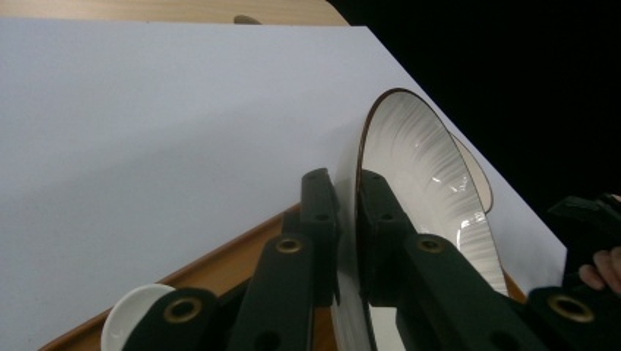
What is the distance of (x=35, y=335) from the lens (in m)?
0.146

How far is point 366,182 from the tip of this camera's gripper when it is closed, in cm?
2.0

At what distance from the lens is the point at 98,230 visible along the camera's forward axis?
0.599 feet

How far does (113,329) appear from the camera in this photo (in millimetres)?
145

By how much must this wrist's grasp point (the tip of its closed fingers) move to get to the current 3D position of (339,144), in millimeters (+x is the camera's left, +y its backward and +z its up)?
(-21, -229, 42)

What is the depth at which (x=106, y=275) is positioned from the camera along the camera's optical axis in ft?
0.565

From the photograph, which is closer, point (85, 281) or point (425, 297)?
point (425, 297)

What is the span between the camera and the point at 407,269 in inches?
2.62

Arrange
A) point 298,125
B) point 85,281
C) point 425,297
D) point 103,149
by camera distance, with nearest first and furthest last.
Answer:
point 425,297 → point 85,281 → point 103,149 → point 298,125

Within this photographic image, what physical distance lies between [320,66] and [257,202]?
0.772 ft

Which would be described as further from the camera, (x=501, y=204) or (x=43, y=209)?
(x=501, y=204)

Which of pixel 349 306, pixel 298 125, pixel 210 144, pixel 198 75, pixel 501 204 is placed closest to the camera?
pixel 349 306

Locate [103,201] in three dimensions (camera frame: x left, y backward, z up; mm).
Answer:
(126, -192, -15)

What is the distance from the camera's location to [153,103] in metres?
0.249

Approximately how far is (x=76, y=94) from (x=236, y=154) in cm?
11.8

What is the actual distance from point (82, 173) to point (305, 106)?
0.218m

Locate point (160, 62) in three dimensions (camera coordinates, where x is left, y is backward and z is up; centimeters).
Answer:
(13.1, -27.6, 9.9)

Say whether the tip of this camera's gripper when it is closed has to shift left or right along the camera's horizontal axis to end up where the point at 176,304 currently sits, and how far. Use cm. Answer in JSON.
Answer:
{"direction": "left", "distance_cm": 3.4}

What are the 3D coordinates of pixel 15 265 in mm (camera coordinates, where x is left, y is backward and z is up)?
(146, -156, -44)

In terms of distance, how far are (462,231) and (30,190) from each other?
26.1 cm

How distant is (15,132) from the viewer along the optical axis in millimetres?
188

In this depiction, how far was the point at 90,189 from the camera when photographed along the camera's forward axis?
19.2cm

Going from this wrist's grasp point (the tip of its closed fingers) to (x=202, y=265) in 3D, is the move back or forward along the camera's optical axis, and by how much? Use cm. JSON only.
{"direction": "forward", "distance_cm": 7.6}

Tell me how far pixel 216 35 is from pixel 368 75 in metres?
0.228

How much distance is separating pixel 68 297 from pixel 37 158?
0.086 meters

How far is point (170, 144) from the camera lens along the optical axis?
0.237m

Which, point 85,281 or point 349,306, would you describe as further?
point 85,281
